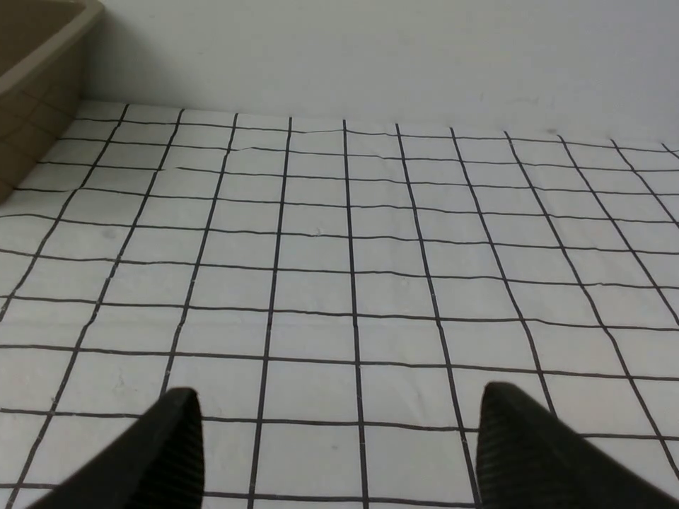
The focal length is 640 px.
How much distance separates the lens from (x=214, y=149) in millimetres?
528

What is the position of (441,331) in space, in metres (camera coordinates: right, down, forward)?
(0.058, 0.044, 0.364)

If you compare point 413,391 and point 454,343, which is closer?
point 413,391

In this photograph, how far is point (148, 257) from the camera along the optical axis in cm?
39.9

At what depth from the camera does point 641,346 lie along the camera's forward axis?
0.367 meters

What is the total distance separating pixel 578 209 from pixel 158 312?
316 mm

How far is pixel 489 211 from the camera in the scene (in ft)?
1.568

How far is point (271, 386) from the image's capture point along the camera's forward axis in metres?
0.320

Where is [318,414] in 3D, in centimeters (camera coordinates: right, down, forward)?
(-1.0, 7.7, 30.8)

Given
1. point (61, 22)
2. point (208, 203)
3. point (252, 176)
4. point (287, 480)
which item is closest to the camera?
point (287, 480)

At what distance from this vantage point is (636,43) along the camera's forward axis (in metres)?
0.549

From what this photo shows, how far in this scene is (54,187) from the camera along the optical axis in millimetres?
459

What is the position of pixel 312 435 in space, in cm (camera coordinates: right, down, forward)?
(-1.3, 8.5, 29.7)

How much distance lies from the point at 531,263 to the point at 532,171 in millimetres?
134

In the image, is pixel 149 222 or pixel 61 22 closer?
pixel 149 222

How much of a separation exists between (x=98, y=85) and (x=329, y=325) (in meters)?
0.363

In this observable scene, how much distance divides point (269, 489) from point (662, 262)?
311mm

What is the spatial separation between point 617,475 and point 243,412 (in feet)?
0.789

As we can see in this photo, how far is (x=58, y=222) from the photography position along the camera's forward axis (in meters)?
0.423

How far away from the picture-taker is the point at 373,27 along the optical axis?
546mm

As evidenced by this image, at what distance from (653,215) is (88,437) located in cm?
41.7

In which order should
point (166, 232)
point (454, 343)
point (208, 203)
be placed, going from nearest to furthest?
point (454, 343) → point (166, 232) → point (208, 203)

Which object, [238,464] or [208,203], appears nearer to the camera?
[238,464]
